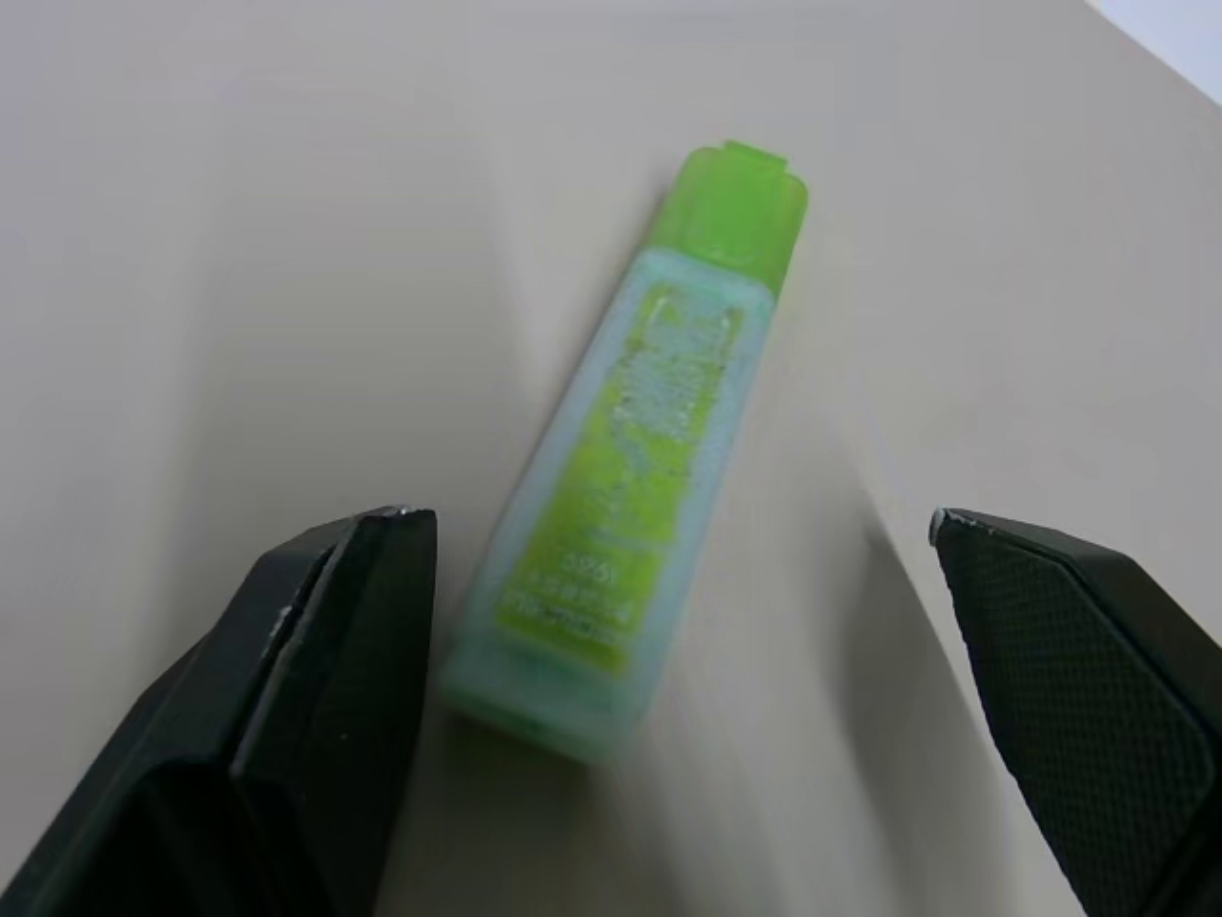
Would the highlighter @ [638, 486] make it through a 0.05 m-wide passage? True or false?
true

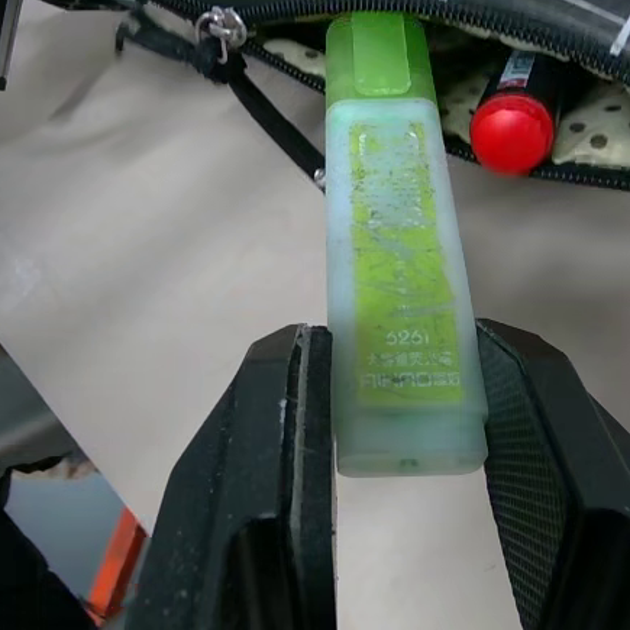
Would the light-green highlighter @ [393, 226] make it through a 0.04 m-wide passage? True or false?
true

